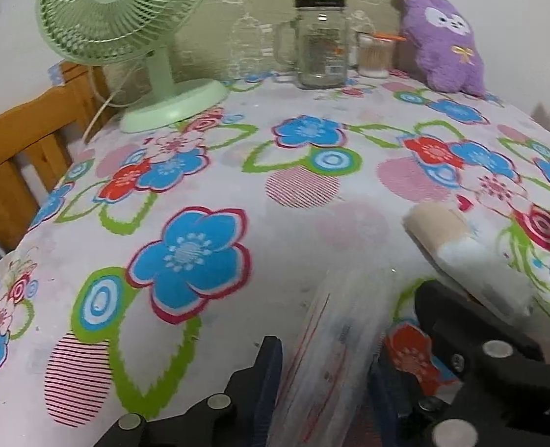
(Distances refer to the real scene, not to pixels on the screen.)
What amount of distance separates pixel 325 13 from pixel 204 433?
0.449 m

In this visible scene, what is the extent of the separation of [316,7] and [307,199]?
1.012ft

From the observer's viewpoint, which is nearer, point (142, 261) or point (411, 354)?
point (411, 354)

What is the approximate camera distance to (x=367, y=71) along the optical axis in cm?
46.4

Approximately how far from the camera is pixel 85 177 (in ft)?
1.003

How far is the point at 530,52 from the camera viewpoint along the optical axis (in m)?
0.455

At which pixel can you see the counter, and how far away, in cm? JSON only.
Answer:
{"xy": [171, 366], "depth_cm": 12.9}

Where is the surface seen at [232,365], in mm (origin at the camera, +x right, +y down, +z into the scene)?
(-21, 64, 127)

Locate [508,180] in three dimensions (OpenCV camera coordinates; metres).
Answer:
(0.204, -0.047, 0.210)

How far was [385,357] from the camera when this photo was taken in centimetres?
9.3

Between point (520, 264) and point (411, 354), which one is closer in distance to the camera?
point (411, 354)

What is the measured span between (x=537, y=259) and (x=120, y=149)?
437 millimetres

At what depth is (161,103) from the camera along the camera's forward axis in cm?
38.9

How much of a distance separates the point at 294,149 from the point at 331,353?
0.664ft

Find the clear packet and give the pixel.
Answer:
(323, 366)

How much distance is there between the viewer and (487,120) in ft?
1.033

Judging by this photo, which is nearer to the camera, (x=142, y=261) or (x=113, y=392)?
(x=113, y=392)

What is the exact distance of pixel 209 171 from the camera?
0.256m

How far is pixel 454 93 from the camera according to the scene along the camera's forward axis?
15.78 inches
